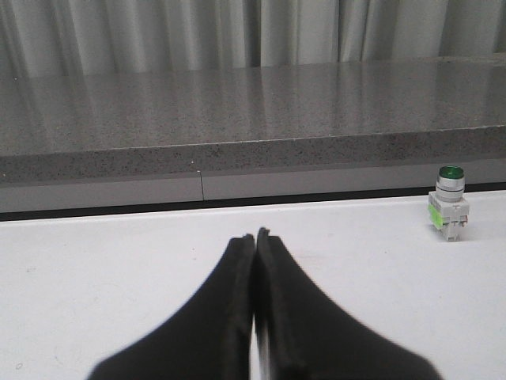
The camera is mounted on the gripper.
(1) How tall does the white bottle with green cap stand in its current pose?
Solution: 81 mm
